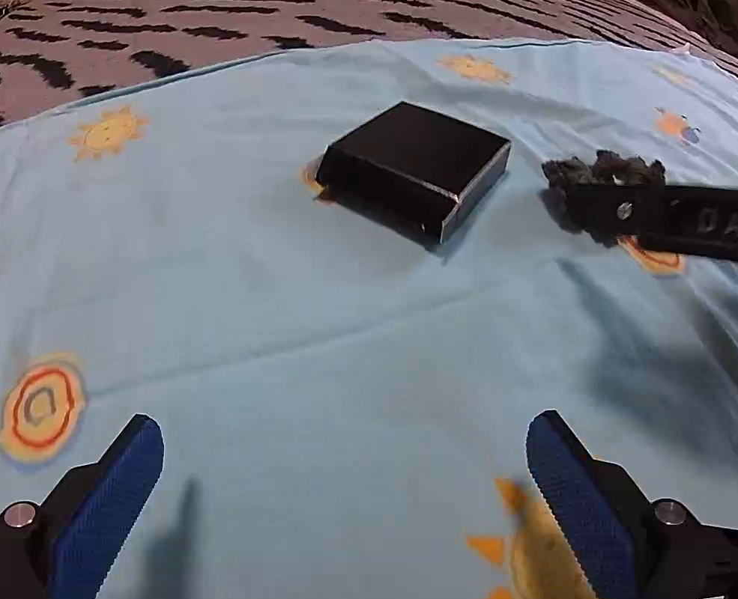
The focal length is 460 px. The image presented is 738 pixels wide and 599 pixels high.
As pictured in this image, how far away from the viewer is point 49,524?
6.2cm

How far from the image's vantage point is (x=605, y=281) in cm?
19.1

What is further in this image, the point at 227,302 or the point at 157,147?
the point at 157,147

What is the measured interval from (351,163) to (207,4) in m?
0.528

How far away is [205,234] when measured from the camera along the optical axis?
20.5 cm

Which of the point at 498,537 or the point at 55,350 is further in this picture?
the point at 55,350

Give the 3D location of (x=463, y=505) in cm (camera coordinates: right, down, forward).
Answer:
(3.0, 6.3, 13.1)

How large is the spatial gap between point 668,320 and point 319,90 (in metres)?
0.264

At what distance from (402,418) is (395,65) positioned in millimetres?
285

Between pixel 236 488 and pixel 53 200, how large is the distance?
20.9 centimetres

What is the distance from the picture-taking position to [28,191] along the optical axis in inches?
9.06

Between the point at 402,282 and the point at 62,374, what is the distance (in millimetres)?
144

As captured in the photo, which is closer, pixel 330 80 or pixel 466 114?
pixel 466 114

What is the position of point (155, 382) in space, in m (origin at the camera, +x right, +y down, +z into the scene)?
(-0.077, 0.031, 0.153)

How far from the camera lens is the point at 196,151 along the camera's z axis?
0.828 ft

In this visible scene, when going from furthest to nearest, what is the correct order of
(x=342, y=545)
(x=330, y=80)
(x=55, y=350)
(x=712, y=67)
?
(x=712, y=67), (x=330, y=80), (x=55, y=350), (x=342, y=545)

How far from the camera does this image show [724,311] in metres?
0.179

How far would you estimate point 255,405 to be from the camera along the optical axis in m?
0.150

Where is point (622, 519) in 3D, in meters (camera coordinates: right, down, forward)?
(0.046, 0.040, 0.068)

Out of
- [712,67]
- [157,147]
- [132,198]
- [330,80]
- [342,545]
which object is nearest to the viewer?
[342,545]

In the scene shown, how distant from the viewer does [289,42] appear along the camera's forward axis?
380 millimetres

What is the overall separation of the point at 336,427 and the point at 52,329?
129mm

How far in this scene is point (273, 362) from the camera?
162 mm
